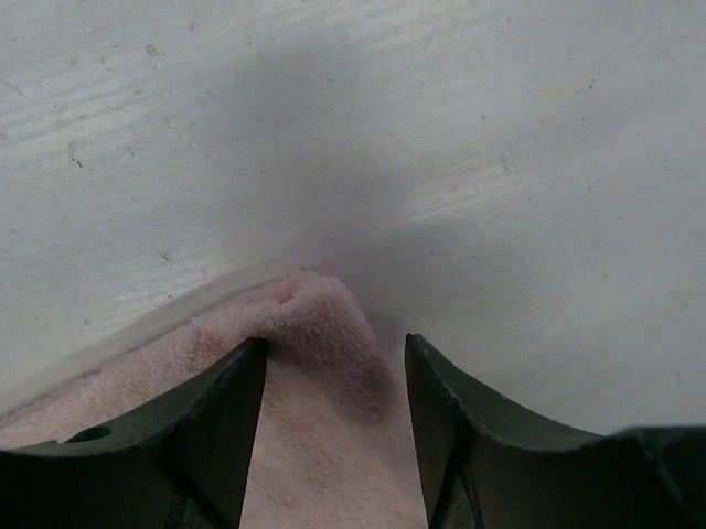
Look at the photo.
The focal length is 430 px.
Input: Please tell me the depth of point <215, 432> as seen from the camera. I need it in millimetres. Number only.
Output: 91
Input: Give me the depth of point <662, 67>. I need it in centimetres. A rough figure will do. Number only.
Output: 13
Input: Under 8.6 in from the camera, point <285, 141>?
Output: yes
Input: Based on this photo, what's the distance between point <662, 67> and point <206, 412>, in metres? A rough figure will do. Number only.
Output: 0.16
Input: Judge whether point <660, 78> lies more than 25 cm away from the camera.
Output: no
